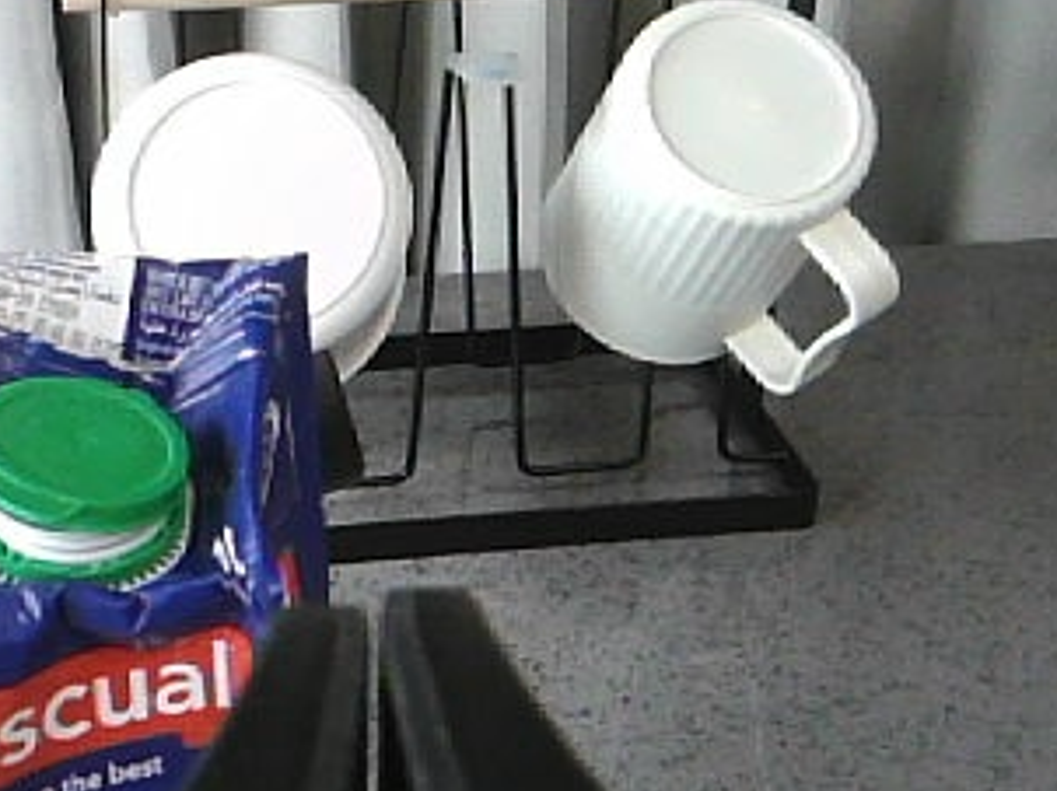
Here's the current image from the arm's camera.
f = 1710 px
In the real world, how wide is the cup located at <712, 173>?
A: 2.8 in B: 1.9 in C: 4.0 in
C: 4.0 in
